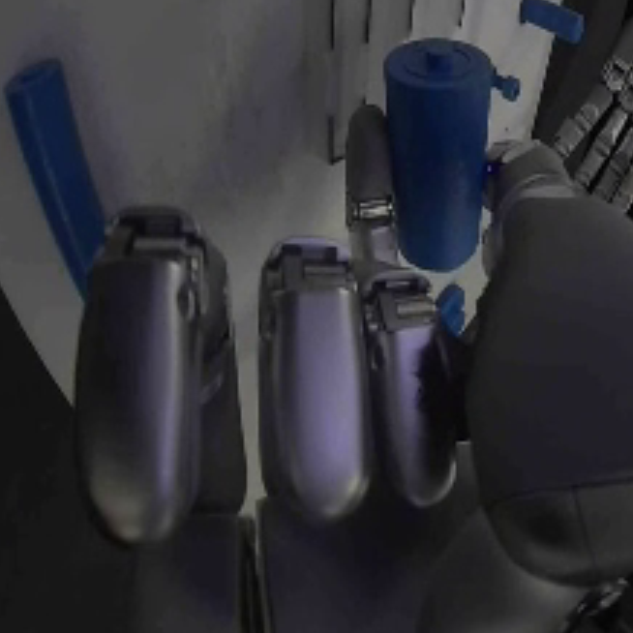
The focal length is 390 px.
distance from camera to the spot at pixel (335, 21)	0.12 m
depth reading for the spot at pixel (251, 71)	0.11 m
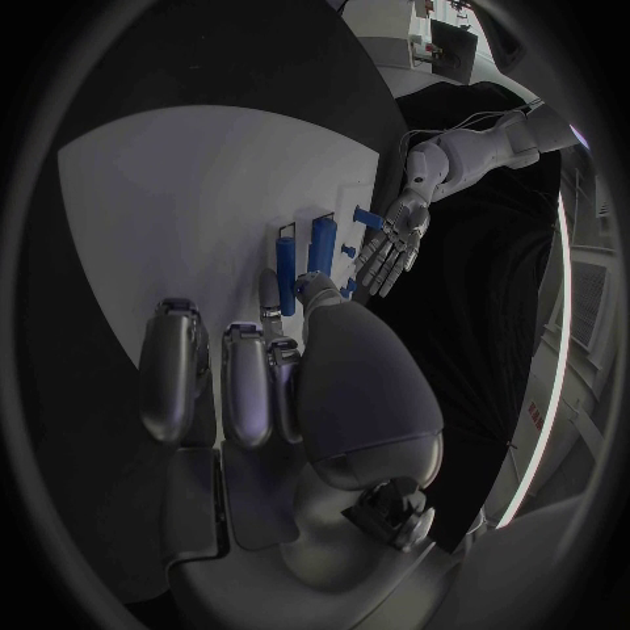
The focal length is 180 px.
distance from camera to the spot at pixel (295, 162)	0.13 m
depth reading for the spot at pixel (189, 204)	0.08 m
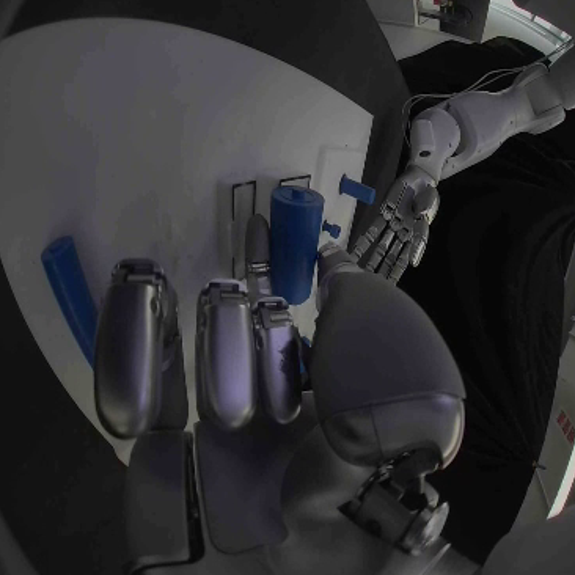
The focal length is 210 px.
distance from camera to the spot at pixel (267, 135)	0.13 m
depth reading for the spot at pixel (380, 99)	0.29 m
